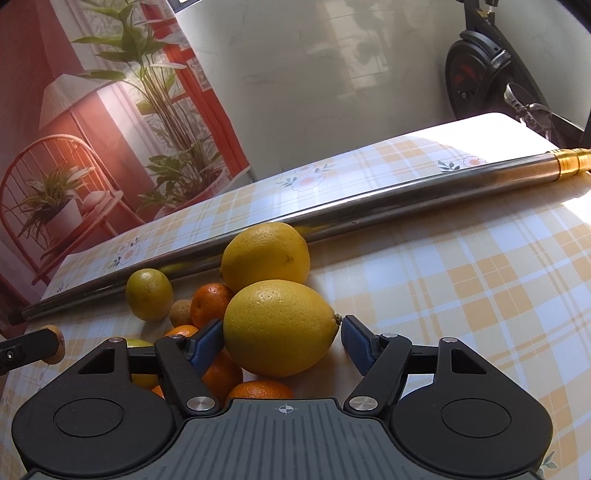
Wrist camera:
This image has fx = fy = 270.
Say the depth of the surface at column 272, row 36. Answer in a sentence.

The estimated depth of the surface at column 272, row 36 from the camera is 0.884 m.

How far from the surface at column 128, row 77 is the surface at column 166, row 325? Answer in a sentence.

The direct distance between the surface at column 166, row 325 and the surface at column 128, row 77 works out to 0.896 m.

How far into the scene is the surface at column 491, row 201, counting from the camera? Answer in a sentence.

Judging by eye, the surface at column 491, row 201 is 0.183 m from the camera.

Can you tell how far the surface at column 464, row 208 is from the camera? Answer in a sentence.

Looking through the camera, the surface at column 464, row 208 is about 0.191 m away.

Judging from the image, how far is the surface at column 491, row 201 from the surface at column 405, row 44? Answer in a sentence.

Taking depth into account, the surface at column 491, row 201 and the surface at column 405, row 44 are 1.192 m apart.

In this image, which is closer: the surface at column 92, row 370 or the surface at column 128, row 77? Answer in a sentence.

From the camera's viewpoint, the closer of the surface at column 92, row 370 and the surface at column 128, row 77 is the surface at column 92, row 370.

